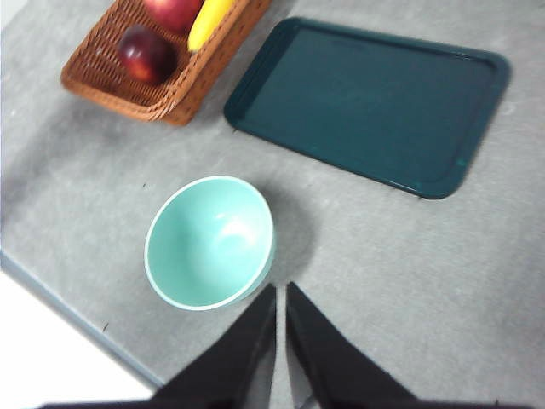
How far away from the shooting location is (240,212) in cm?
37.2

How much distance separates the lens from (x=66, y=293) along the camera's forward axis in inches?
16.47

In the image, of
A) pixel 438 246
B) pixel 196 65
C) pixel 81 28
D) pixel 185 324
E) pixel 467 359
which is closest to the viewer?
pixel 467 359

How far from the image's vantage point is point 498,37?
15.16 inches

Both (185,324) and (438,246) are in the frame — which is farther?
(185,324)

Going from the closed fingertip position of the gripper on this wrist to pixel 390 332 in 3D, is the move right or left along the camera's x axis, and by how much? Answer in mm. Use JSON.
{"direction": "right", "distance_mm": 88}

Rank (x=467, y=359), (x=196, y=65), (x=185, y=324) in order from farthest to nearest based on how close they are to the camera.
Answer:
(x=196, y=65) > (x=185, y=324) > (x=467, y=359)

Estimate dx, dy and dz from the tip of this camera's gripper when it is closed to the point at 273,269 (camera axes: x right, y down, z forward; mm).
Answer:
(-6, 33, 238)

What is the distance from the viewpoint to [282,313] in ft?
1.120

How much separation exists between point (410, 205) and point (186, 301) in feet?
0.689

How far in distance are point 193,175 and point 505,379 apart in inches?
13.42

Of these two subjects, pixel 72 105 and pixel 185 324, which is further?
pixel 72 105

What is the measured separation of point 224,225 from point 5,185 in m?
0.346

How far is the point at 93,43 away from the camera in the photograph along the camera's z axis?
49.1cm

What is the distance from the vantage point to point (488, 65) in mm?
371

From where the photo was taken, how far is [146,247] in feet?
1.081

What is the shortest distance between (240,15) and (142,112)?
16.5 centimetres

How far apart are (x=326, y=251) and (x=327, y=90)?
18.0cm

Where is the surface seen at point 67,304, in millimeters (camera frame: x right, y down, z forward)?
(-226, 108, 413)

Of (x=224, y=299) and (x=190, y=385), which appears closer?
(x=190, y=385)

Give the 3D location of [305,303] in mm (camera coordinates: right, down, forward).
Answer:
(7, 27, 104)

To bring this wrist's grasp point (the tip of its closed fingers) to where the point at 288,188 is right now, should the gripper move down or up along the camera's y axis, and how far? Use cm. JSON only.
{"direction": "up", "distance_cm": 4.5}

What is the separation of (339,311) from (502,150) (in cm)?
20.2

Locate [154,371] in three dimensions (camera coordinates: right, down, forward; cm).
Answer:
(-11.5, 15.5, 35.6)

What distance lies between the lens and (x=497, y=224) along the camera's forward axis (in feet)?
1.041

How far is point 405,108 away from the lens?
381 millimetres

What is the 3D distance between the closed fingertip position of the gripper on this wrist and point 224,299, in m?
0.210
